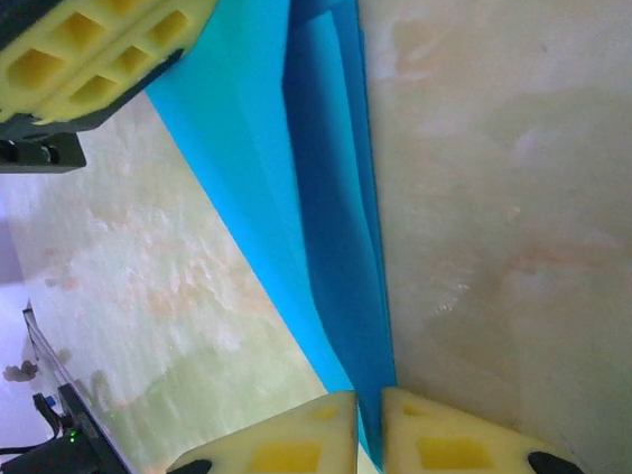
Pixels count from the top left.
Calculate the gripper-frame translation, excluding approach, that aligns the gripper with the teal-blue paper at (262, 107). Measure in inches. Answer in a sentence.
Move 0.9 inches left and 2.3 inches up.
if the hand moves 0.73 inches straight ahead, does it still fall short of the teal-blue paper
yes
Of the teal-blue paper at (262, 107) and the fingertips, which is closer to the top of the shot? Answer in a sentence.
The teal-blue paper at (262, 107) is closer to the top edge than the fingertips.
